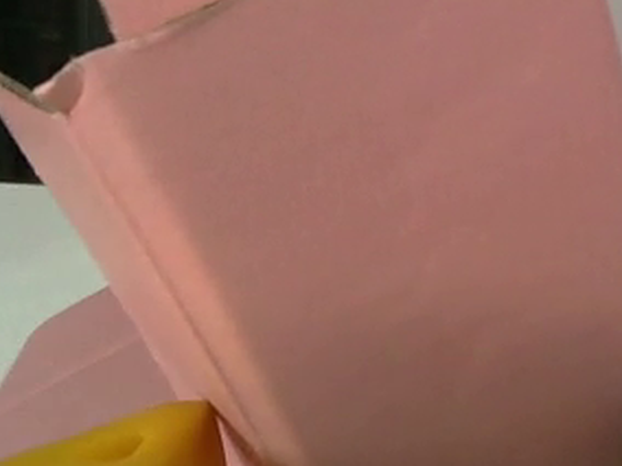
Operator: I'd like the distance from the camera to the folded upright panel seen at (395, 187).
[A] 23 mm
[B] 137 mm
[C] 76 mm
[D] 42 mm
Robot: C
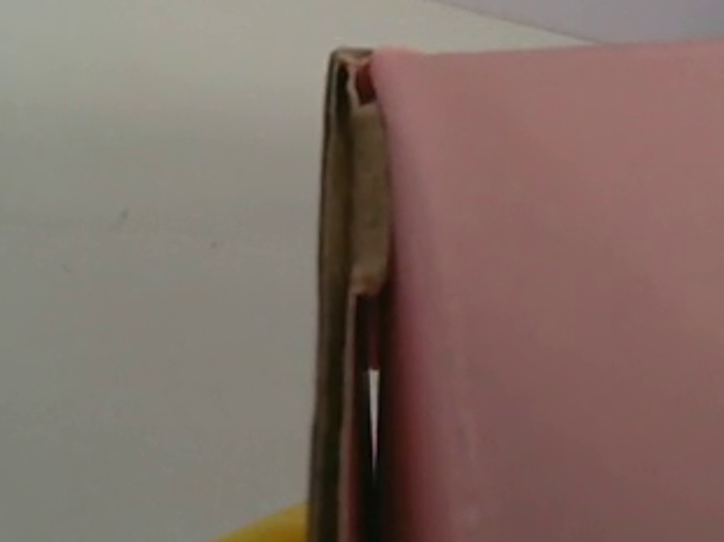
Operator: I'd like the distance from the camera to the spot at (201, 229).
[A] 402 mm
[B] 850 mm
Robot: A
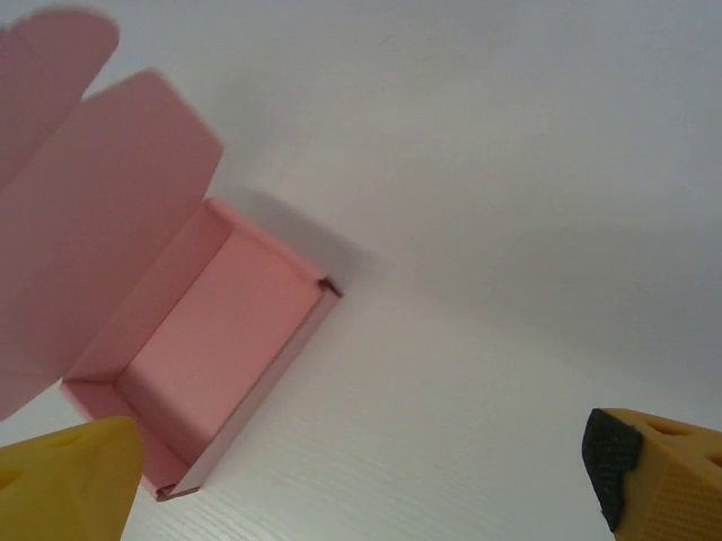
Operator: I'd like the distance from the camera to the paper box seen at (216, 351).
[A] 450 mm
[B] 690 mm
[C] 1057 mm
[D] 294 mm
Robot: D
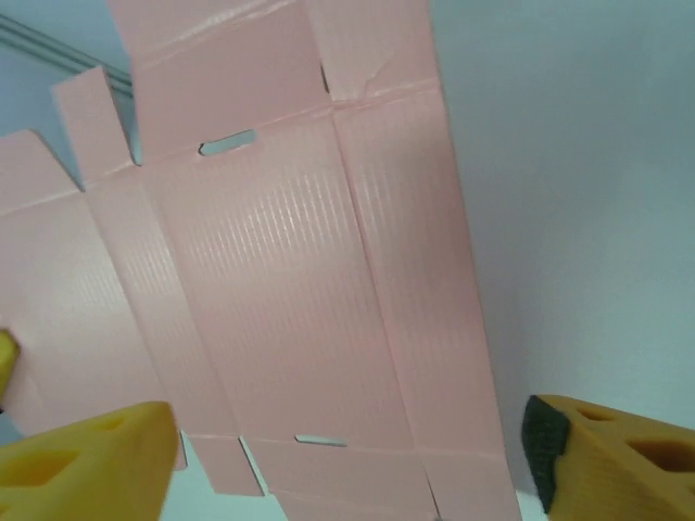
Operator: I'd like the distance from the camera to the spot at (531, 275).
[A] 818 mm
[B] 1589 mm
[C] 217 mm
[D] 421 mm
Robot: C
